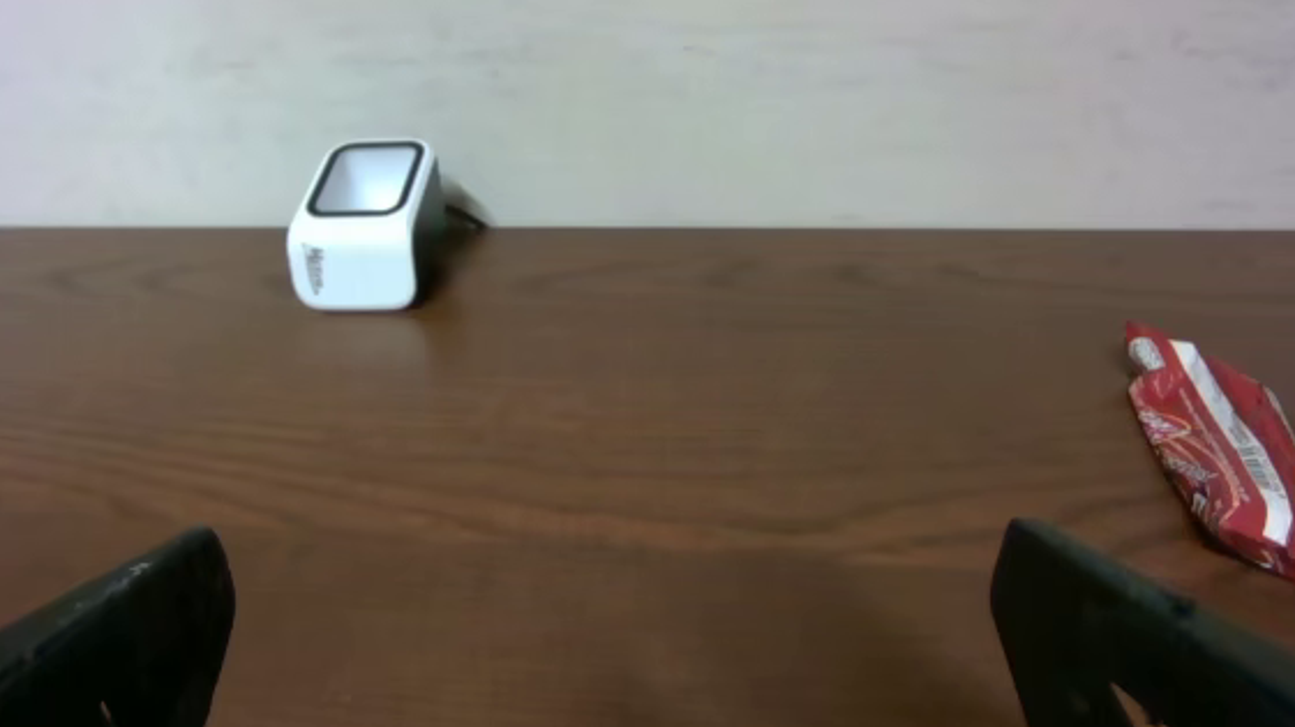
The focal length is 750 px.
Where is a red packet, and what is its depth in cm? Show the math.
Position in the image: (1226, 451)
Edge pixels: (1177, 492), (1291, 430)
Apparent span = √((1291 − 1177)² + (492 − 430)²) = 130 px
Real span ≈ 6.0 cm
Depth = focal length × real span / apparent span = 750 × 6.0 / 130 = 34.6 cm
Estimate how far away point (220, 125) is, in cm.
61.8
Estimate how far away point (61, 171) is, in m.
0.660
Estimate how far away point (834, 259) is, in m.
0.562
